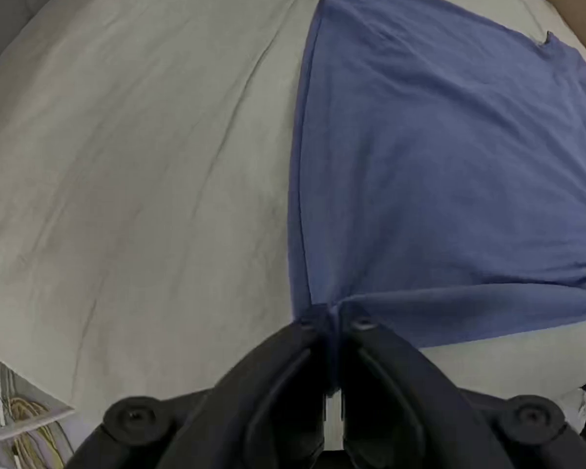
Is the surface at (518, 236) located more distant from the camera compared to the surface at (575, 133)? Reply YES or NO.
NO
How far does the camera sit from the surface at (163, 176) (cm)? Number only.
19.5
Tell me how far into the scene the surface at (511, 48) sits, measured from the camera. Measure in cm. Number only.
27.9
